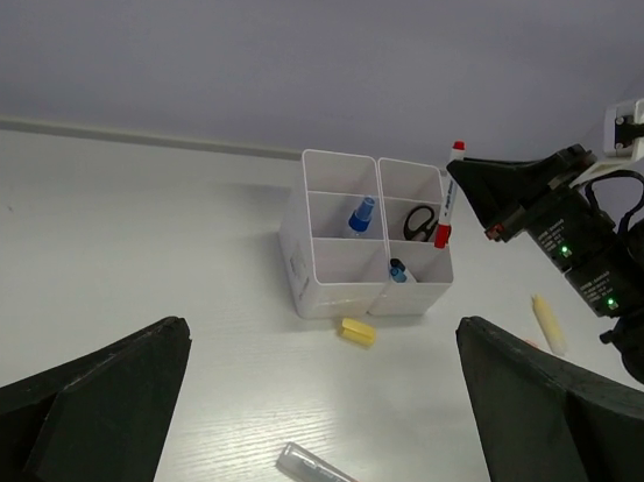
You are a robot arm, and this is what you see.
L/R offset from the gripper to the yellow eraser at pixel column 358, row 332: right: 3 cm
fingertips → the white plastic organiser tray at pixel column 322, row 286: 33 cm
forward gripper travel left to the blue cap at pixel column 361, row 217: 29 cm
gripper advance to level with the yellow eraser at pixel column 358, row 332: 20 cm
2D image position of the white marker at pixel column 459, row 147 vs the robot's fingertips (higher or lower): higher
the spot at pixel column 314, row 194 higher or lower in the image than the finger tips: higher
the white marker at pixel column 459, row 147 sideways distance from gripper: right: 13 cm
